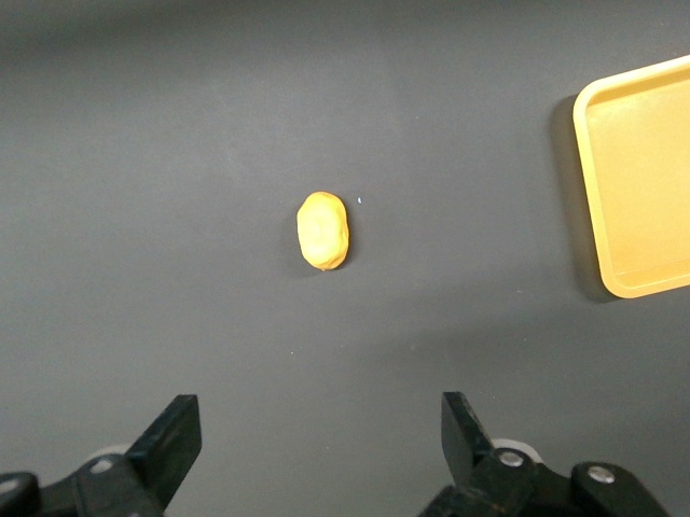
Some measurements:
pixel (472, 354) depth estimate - 550 mm.
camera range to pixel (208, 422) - 571 mm.
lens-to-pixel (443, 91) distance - 509 mm.
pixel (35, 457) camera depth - 584 mm.
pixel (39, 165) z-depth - 533 mm.
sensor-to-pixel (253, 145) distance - 524 mm.
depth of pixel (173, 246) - 542 mm.
